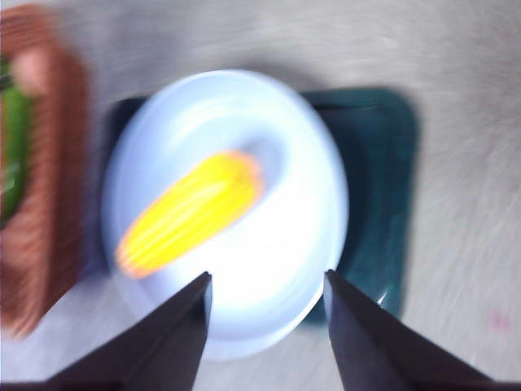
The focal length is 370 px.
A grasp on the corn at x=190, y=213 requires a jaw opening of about 44 mm.
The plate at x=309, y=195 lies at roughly 244 mm from the camera.
